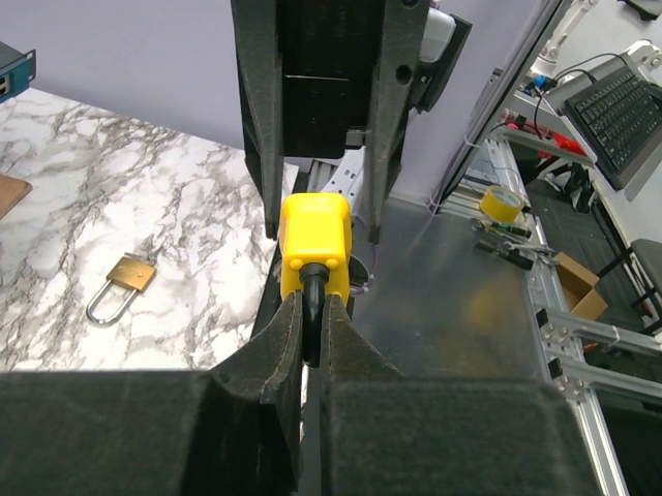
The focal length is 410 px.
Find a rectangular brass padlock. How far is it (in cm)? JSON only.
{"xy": [131, 273], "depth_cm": 61.9}
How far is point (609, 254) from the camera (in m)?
2.473
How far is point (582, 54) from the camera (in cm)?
317.0
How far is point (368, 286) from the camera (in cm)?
74.5
